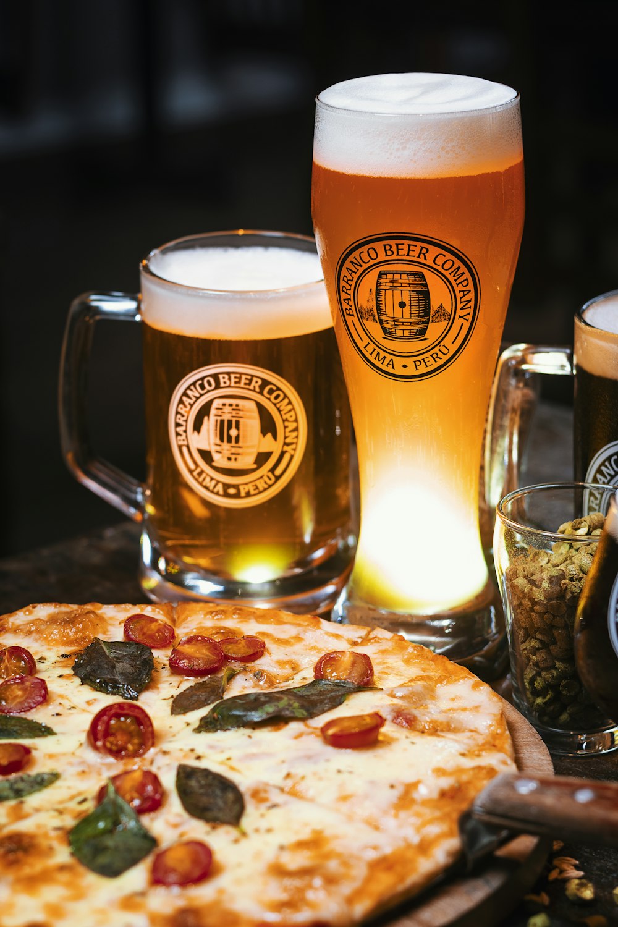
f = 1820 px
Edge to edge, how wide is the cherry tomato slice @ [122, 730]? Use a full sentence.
To grasp the cherry tomato slice @ [122, 730], the gripper must open about 0.9 inches.
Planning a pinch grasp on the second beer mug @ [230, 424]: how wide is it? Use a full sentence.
The real-world width of the second beer mug @ [230, 424] is close to 4.7 inches.
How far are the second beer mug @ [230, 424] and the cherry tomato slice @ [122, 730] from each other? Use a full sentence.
The distance separating the second beer mug @ [230, 424] and the cherry tomato slice @ [122, 730] is roughly 6.0 inches.
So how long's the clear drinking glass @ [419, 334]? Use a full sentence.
Judging from the image, the clear drinking glass @ [419, 334] is about 8.5 inches long.
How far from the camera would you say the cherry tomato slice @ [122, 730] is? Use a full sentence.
In this image, the depth of the cherry tomato slice @ [122, 730] is roughly 24.8 inches.
